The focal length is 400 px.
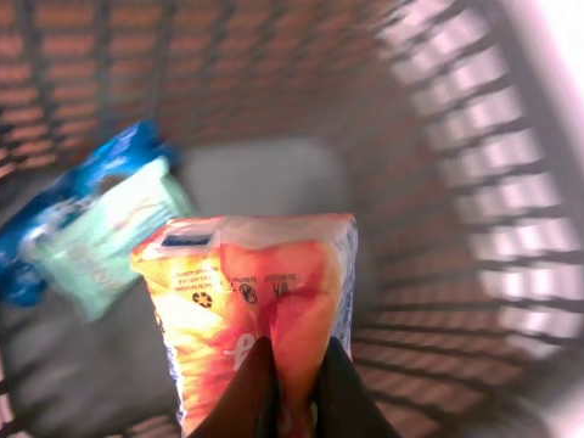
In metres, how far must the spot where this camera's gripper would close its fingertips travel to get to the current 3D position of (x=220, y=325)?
0.018

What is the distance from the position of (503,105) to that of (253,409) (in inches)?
12.78

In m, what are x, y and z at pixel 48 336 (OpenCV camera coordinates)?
(-0.200, 0.096, 0.321)

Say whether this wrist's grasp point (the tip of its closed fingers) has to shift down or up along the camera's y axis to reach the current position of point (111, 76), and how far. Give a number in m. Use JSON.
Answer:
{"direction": "up", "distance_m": 0.131}

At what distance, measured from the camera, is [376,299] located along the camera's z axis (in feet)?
1.504

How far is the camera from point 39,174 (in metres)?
0.346

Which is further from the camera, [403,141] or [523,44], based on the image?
[403,141]

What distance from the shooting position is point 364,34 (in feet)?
1.089

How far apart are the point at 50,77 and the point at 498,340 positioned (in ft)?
1.182

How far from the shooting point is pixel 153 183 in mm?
343

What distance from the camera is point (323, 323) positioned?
0.263ft

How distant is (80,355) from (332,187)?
316 millimetres

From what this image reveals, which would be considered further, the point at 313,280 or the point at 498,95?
the point at 498,95

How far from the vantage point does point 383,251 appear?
1.499 ft

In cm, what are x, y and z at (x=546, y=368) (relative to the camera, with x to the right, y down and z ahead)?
(15.5, 9.1, 23.9)

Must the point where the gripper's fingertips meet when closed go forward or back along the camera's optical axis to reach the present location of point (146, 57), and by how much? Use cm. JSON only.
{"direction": "forward", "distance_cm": 16.7}

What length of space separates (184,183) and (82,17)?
20.3 centimetres

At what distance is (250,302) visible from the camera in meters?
0.091

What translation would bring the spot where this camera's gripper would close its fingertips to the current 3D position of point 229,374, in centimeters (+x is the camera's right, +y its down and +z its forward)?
(-1.5, 0.5, 0.5)

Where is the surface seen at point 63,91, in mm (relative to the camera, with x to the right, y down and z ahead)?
(-154, -86, 264)

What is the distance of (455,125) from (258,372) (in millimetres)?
330

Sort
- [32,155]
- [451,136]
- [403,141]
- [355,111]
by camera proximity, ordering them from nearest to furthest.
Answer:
[32,155] < [451,136] < [403,141] < [355,111]

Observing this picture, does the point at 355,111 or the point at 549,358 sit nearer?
the point at 549,358

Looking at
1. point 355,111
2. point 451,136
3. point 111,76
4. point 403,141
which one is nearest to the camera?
point 111,76

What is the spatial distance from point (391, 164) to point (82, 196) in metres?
0.300

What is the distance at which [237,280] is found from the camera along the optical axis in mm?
90

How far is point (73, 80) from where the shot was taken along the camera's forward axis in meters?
0.258
